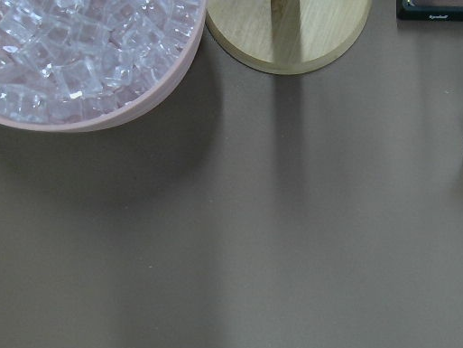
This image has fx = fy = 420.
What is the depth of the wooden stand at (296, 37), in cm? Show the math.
Real size ≈ 12.5 cm
Endpoints: (214, 37), (357, 37)
Size in pixels = 357 - 214 = 143 px
Depth = focal length × real size / size in pixels = 420 × 12.5 / 143 = 36.7 cm
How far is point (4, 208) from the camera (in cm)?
35.6
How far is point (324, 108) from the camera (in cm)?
36.8
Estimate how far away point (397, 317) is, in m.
0.366
